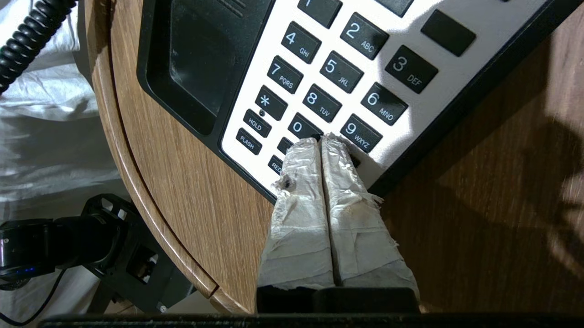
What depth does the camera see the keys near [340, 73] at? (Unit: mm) Around 111 mm
